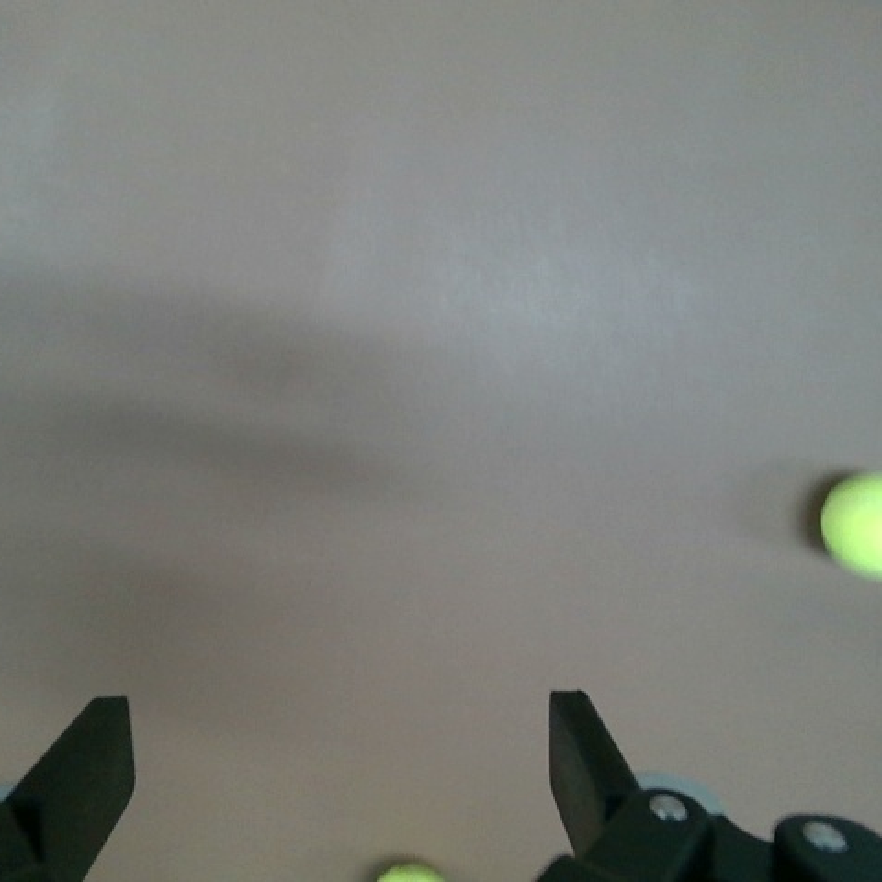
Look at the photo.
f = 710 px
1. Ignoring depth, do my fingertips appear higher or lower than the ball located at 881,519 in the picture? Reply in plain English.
The fingertips are lower in the picture.
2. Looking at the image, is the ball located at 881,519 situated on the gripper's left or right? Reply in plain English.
The ball located at 881,519 is positioned to the gripper's right.
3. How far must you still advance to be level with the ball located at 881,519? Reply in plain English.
Only counting the approach direction, the ball located at 881,519 is forward of the fingertip plane by 283 millimeters.
